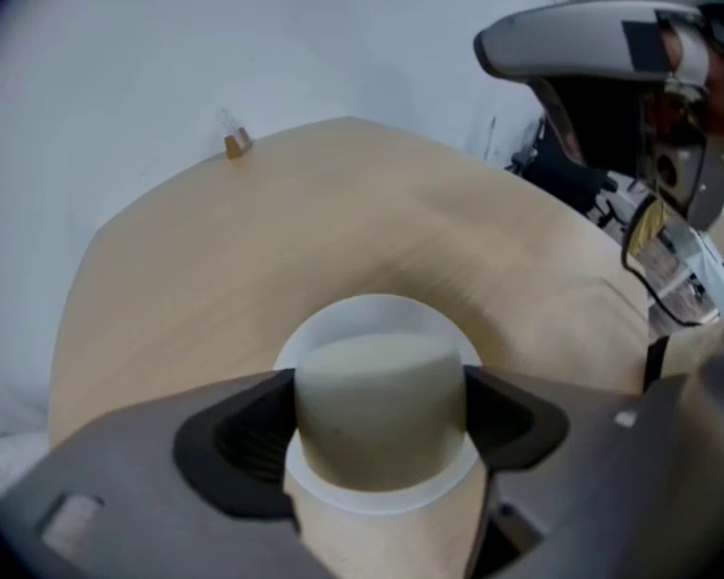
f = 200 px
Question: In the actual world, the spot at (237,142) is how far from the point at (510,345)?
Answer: 0.662 metres.

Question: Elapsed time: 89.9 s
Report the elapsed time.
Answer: The elapsed time is 89.9 s.

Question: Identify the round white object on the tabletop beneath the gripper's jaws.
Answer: It looks like a round white dish or plate.

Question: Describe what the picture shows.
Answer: A wrist-camera view shows a gripper with black-padded jaws holding a pale, rounded object over a round white item on a light wooden table, with a small brownish object near the table's far edge and other equipment at the right.

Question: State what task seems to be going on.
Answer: A gripper seems to be picking up or placing a pale, rounded object.

